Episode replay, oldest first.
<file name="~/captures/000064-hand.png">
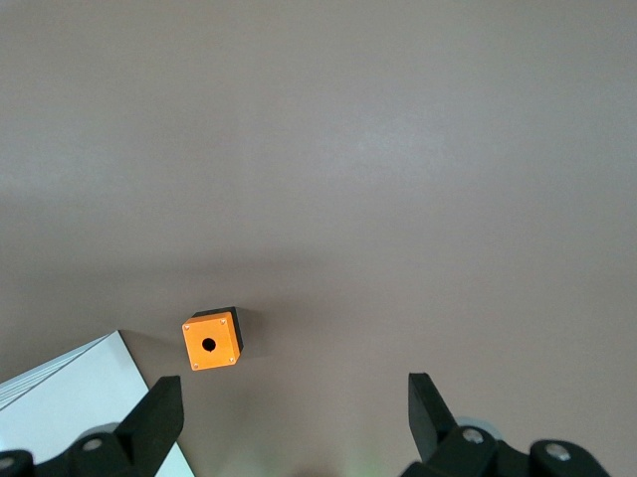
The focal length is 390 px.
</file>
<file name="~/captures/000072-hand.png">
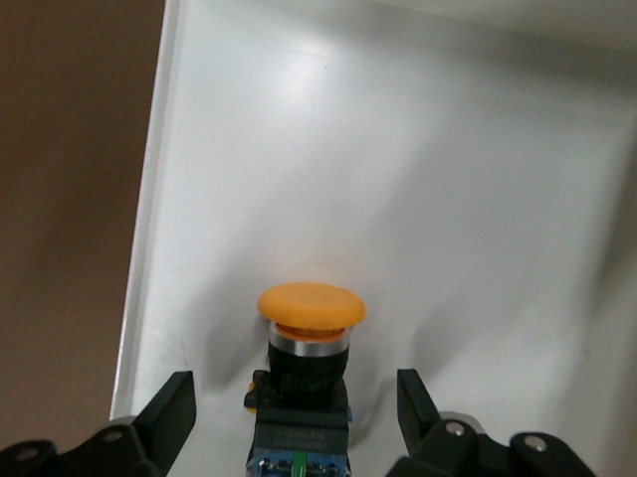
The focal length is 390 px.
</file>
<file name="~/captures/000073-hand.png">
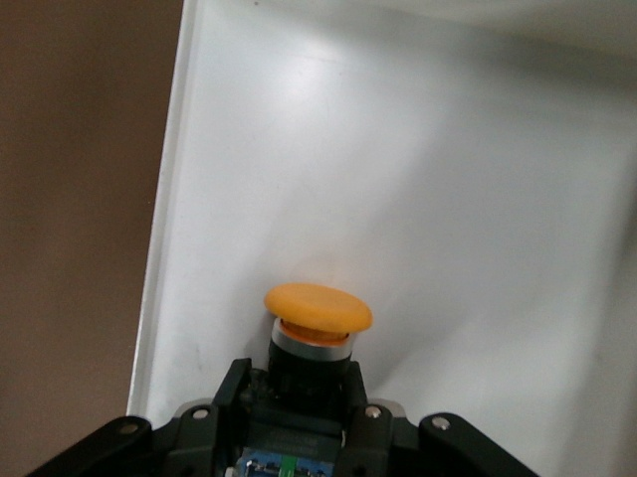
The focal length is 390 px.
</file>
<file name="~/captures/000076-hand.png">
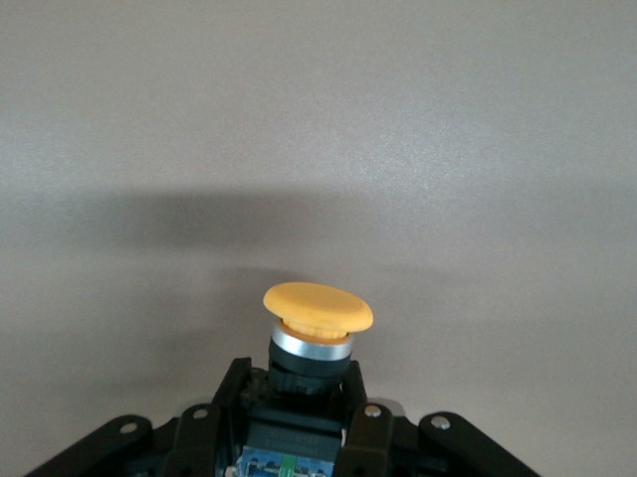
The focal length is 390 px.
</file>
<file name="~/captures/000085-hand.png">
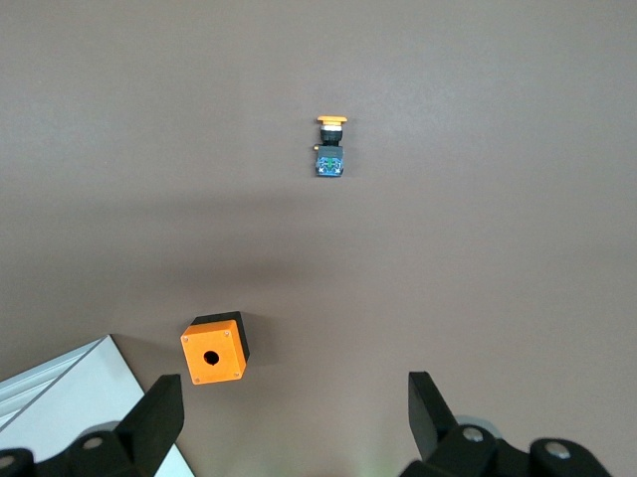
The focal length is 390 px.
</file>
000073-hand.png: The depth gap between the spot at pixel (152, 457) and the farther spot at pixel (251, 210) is 4.9cm.
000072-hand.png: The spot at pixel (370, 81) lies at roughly 14.7cm from the camera.
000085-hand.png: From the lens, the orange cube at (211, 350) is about 53.5cm away.
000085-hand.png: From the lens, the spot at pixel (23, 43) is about 50.3cm away.
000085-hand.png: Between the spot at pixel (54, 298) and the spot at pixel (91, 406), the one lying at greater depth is the spot at pixel (54, 298).
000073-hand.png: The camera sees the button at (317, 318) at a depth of 13.0cm.
